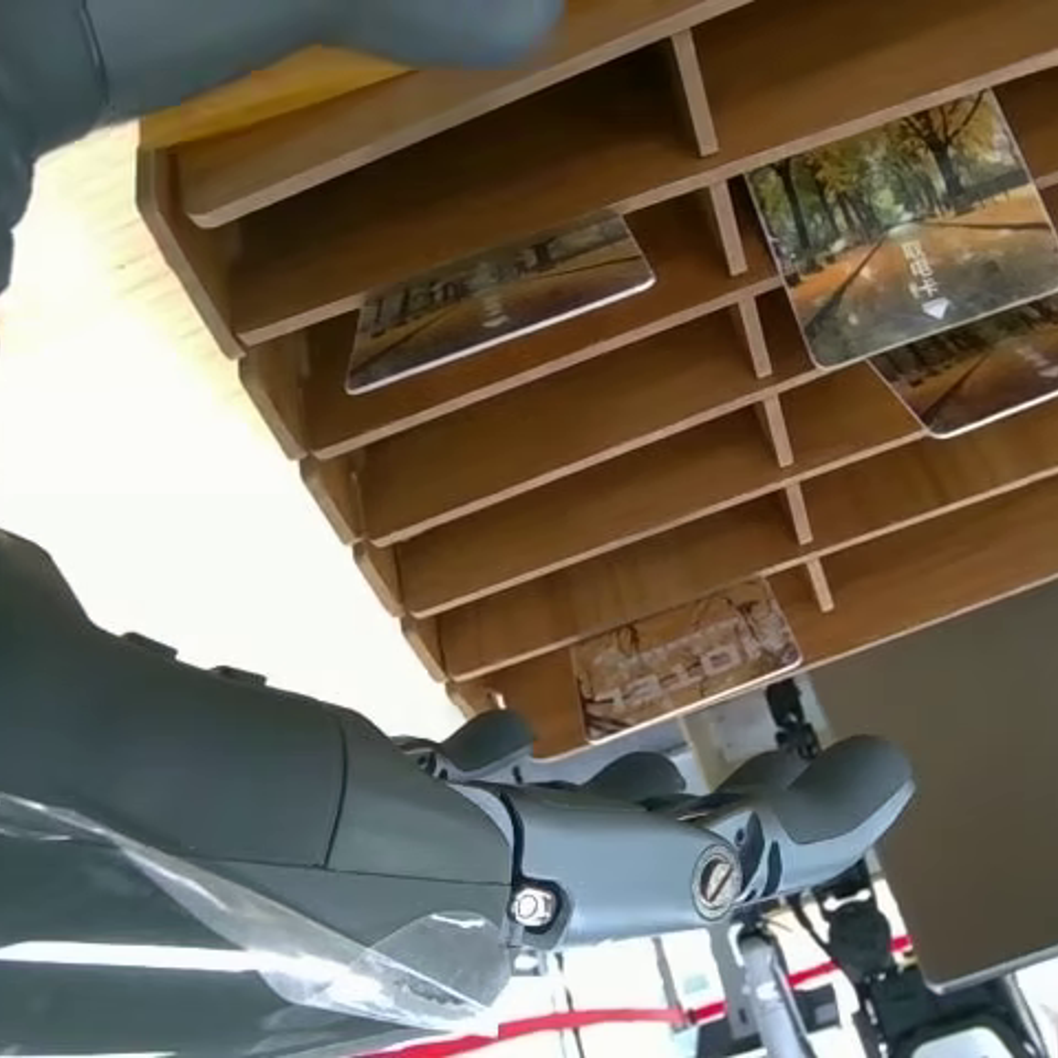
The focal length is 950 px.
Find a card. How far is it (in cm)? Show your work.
Pixel: (911, 232)
Edge pixels: (782, 274), (1034, 186)
Size in pixels = √((1034 − 782)² + (274 − 186)²) = 267 px
Physical size ≈ 5.5 cm
Depth = focal length × physical size / size in pixels = 950 × 5.5 / 267 = 19.6 cm
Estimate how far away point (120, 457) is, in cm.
32.9
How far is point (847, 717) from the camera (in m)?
0.383
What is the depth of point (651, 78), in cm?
20.3
